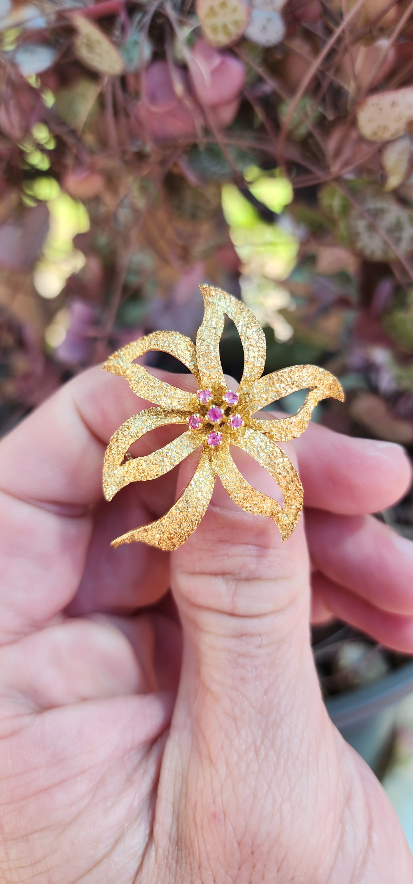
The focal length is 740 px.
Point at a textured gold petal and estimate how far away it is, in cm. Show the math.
Pixel: (274, 469)
Opposite edges: (233, 439), (295, 525)
Span in the image = √((295 − 233)² + (525 − 439)²) = 106 px
Actual span ≈ 1.7 cm
Distance = focal length × actual span ÷ span in the image = 740 × 1.7 ÷ 106 = 11.9 cm
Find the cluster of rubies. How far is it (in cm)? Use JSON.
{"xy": [216, 415], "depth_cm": 11.8}
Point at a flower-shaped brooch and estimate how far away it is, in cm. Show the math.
Pixel: (213, 423)
Opposite edges: (163, 549), (254, 316)
Span in the image = √((254 − 163)² + (549 − 316)²) = 250 px
Actual span ≈ 4.1 cm
Distance = focal length × actual span ÷ span in the image = 740 × 4.1 ÷ 250 = 12.1 cm
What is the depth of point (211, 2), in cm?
12.5
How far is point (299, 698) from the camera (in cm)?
12.5
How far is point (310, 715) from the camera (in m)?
0.126
